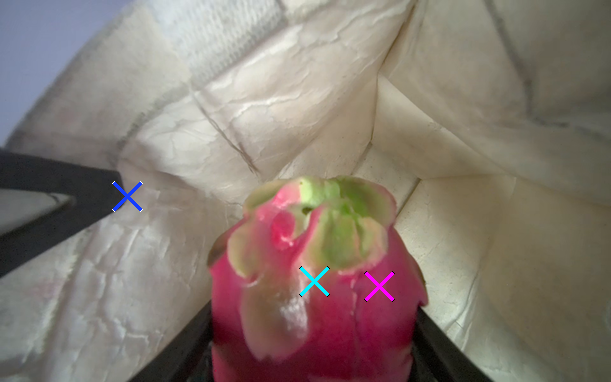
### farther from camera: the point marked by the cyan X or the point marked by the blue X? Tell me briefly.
I think the point marked by the blue X.

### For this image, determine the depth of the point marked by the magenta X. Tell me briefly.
Roughly 0.065 m from the viewpoint.

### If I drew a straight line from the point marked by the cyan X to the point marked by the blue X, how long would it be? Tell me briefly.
Around 0.095 m.

